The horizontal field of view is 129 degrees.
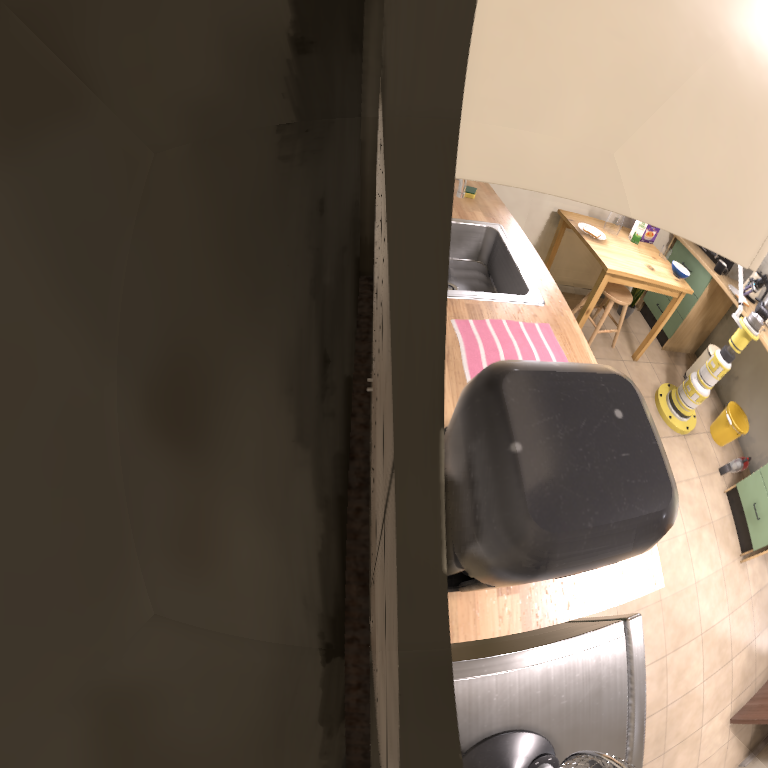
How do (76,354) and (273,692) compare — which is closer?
(76,354)

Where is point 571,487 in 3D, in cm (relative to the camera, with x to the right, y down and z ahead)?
(18.5, 10.2, 28.9)

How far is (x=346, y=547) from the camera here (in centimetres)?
134.4

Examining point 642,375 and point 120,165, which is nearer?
point 120,165

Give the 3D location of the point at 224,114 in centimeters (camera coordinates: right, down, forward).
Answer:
(-9.9, -16.7, 14.7)

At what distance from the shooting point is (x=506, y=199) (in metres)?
1.932

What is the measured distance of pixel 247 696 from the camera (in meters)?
0.171

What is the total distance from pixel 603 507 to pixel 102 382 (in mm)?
388

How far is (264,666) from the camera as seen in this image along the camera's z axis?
0.222m

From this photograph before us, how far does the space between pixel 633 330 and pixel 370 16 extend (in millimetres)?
2933

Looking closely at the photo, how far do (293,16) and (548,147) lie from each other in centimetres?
33.7

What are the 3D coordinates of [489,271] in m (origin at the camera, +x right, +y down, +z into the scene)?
(0.439, -0.468, 1.316)

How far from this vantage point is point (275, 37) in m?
0.179

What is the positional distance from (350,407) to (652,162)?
1.597m

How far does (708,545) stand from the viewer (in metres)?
1.240

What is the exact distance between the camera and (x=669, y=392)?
1.853 m

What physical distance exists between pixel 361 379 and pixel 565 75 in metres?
1.809

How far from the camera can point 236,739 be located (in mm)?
129

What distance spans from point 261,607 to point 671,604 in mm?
2099

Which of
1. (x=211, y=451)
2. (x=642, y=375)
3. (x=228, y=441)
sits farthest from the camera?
(x=642, y=375)

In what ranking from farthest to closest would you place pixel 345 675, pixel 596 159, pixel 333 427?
pixel 345 675, pixel 333 427, pixel 596 159

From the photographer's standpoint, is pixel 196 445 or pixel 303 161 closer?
pixel 196 445

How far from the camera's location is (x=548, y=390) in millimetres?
359
